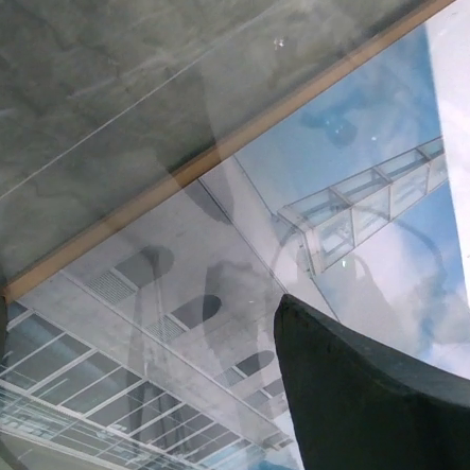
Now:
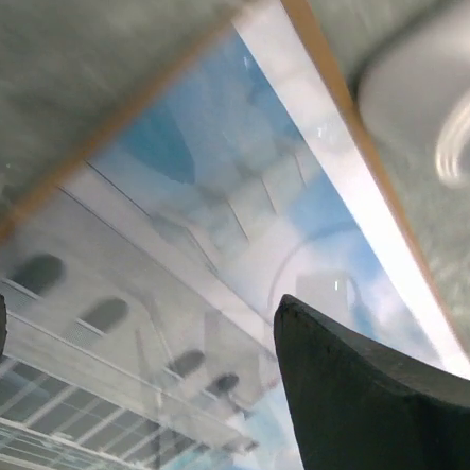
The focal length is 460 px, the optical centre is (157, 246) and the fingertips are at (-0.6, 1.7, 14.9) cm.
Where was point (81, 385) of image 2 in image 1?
[149, 379]
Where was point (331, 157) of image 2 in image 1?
[461, 167]
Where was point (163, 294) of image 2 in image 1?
[257, 293]
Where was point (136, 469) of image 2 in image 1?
[176, 461]
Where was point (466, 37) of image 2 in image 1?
out of view
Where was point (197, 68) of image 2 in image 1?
[372, 64]
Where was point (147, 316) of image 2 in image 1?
[234, 314]
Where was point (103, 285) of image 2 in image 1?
[203, 281]
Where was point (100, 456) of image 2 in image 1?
[146, 448]
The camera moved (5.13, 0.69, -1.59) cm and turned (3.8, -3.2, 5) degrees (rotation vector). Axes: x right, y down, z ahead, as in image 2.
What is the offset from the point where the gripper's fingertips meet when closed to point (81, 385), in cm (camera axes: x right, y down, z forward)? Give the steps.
Match in image 1: (149, 379)
Lens distortion: small
Corrected for the turn = (149, 379) rotated by (-3.8, 3.2, -5) degrees = (188, 412)
Shift in x = 188 - 81 = 107 px
Pixels from centre = 188 - 157 = 31 px
Depth = (focal length * move right - pixels from centre * move ahead) / shift = (460 * 5.13 - 31 * (-1.59)) / 107 = (2359.8 - (-49.29)) / 107 = 2409.09 / 107 = 22.5 cm
Right of the camera = (x - centre x) * depth / focal length = (81 - 157) * 22.5 / 460 = -3.7 cm
Down from the camera = (y - centre y) * depth / focal length = (385 - 246) * 22.5 / 460 = 6.8 cm
Offset = (right, down, depth) - fingertips = (-3.7, 6.8, 22.5) - (-0.6, 1.7, 14.9) = (-3.1, 5.1, 7.6) cm
Is that point where the fingertips would close? no
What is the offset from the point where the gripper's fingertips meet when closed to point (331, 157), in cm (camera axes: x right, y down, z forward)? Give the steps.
Match in image 1: (461, 167)
Lens distortion: small
Corrected for the turn = (461, 167) rotated by (-3.8, 3.2, -5) degrees = (489, 168)
Shift in x = 489 - 331 = 158 px
Pixels from centre = 489 - 157 = 332 px
Depth = (focal length * move right - pixels from centre * move ahead) / shift = (460 * 5.13 - 332 * (-1.59)) / 158 = (2359.8 - (-527.88)) / 158 = 2887.68 / 158 = 18.3 cm
Right of the camera = (x - centre x) * depth / focal length = (331 - 157) * 18.3 / 460 = 6.9 cm
Down from the camera = (y - centre y) * depth / focal length = (157 - 246) * 18.3 / 460 = -3.5 cm
Offset = (right, down, depth) - fingertips = (6.9, -3.5, 18.3) - (-0.6, 1.7, 14.9) = (7.5, -5.2, 3.4) cm
Is that point where the fingertips would close? no
